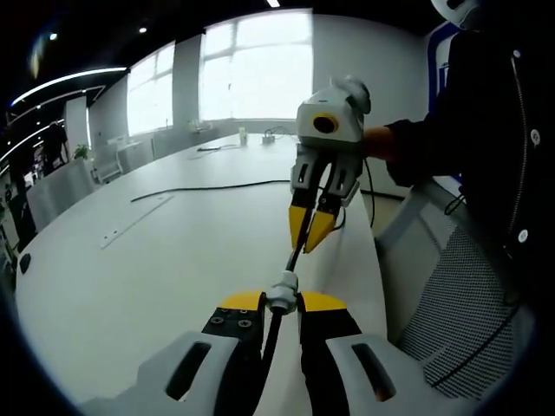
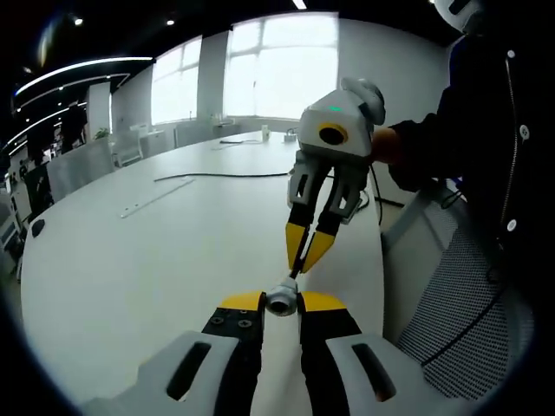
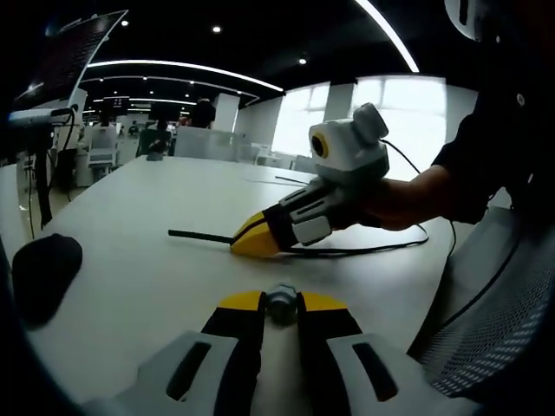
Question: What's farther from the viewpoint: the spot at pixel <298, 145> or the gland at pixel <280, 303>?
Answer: the spot at pixel <298, 145>

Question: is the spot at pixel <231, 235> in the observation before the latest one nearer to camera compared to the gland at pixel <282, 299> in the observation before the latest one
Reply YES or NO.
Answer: NO

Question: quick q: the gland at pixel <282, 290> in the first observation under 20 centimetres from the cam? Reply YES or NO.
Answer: YES

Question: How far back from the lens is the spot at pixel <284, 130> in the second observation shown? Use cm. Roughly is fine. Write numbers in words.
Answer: two hundred fifty-four centimetres

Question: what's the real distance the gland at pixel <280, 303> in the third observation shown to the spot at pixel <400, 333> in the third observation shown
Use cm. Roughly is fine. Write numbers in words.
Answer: eleven centimetres

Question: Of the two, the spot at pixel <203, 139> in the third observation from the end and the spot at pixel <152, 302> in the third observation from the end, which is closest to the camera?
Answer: the spot at pixel <152, 302> in the third observation from the end

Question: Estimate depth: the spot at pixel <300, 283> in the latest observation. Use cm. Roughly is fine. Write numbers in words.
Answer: sixteen centimetres

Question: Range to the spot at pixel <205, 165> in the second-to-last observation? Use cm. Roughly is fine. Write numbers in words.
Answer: seventy-one centimetres

